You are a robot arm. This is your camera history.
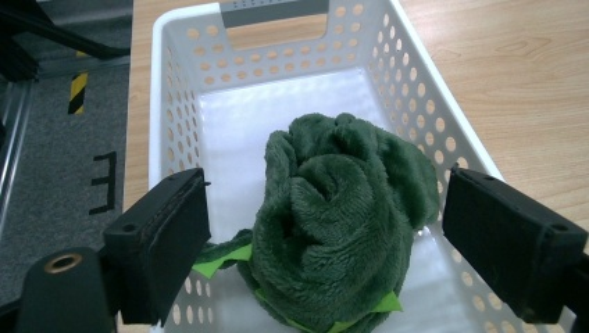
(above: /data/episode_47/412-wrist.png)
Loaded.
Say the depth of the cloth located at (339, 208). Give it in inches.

Roughly 4.6 inches from the viewpoint.

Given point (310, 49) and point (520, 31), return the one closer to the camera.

Pretty sure it's point (310, 49).

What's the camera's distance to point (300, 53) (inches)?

About 10.0 inches from the camera.

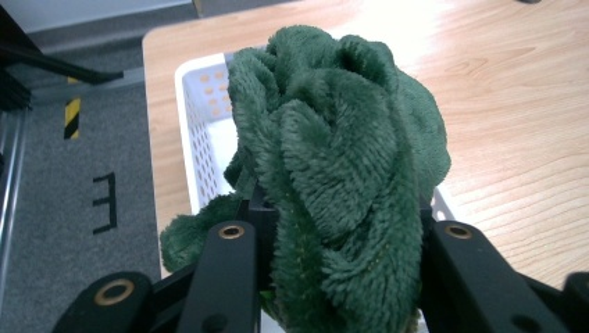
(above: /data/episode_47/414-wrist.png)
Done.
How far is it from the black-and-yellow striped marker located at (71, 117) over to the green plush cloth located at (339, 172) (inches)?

approx 51.9 inches

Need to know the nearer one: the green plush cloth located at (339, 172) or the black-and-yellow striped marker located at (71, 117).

The green plush cloth sits closer.

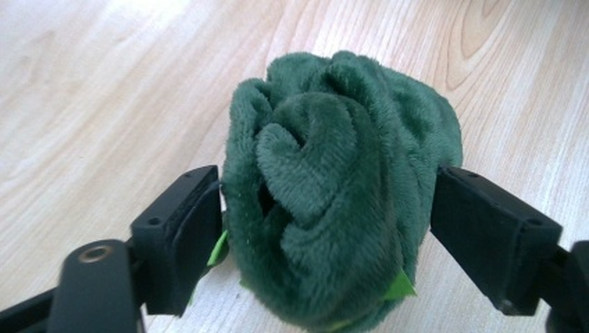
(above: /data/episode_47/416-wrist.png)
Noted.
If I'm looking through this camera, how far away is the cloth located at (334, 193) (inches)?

It's about 2.9 inches away.

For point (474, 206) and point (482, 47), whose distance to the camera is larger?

I think point (482, 47).

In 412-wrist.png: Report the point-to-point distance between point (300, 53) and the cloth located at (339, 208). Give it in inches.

Roughly 7.0 inches in a straight line.

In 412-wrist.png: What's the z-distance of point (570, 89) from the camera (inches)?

The camera is 10.7 inches from point (570, 89).

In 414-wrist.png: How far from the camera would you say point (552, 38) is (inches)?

15.4 inches or so.

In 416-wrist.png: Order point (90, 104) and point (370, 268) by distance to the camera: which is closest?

Going with point (370, 268).

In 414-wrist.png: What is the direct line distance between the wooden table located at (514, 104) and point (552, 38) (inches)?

It's about 5.5 inches.

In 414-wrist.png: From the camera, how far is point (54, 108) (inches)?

The camera is 43.5 inches from point (54, 108).

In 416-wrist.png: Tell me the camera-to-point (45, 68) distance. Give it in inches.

Roughly 8.4 inches.

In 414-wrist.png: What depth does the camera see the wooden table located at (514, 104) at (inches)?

Roughly 13.4 inches from the viewpoint.

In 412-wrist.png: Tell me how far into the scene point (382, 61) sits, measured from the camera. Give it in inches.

9.5 inches.

